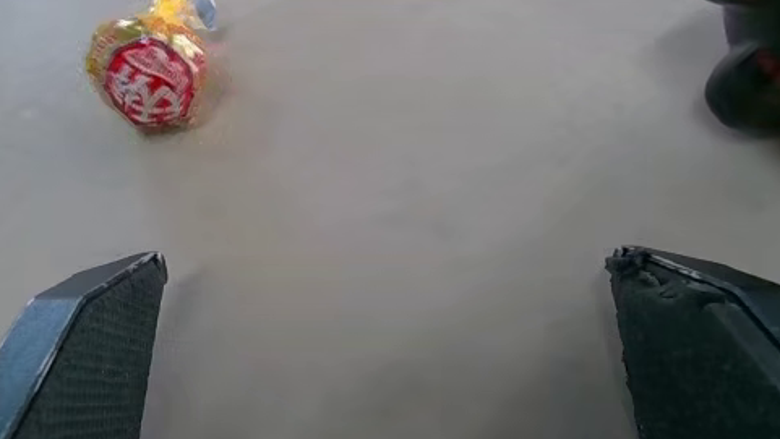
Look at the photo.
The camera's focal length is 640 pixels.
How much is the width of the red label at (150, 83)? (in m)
0.020 meters.
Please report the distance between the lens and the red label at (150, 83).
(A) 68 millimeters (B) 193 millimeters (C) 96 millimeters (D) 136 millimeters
D
